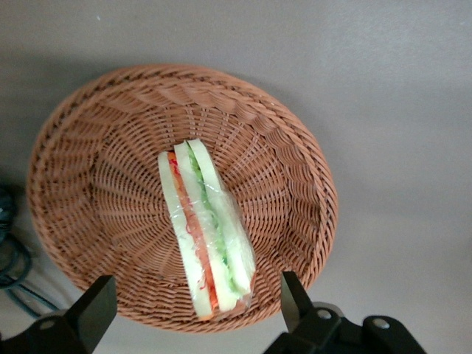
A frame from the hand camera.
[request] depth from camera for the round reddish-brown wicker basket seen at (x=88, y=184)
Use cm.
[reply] 30.4cm
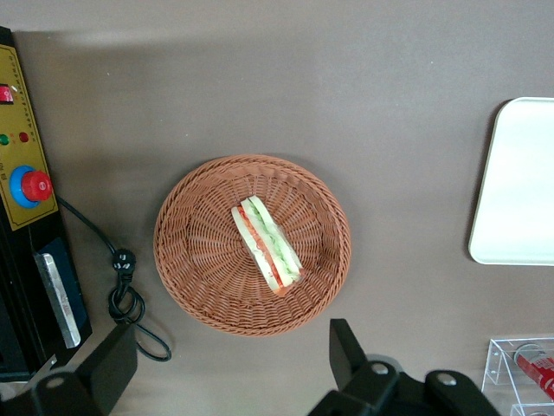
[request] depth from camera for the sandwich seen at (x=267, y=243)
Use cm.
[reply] 45.9cm
